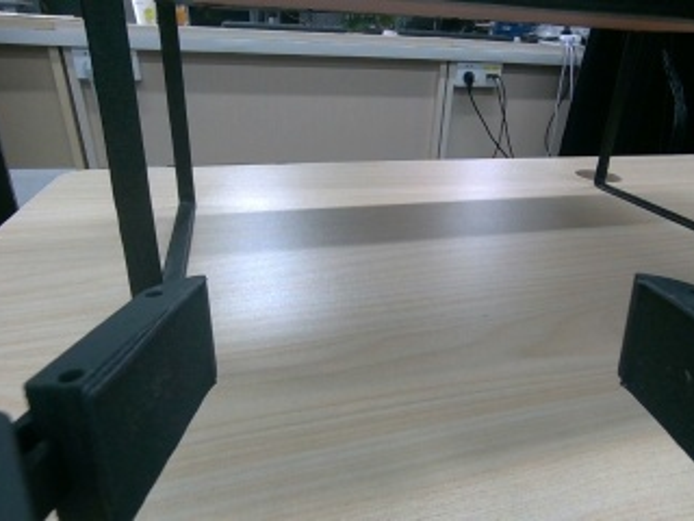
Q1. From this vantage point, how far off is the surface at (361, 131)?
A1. Approximately 134.0 cm.

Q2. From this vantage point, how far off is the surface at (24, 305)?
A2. Approximately 21.4 cm.

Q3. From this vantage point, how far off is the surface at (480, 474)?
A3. Approximately 13.1 cm.

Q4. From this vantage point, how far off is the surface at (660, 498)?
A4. Approximately 12.5 cm.

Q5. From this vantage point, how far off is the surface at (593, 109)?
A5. Approximately 119.9 cm.

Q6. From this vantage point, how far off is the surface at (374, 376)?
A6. Approximately 17.1 cm.

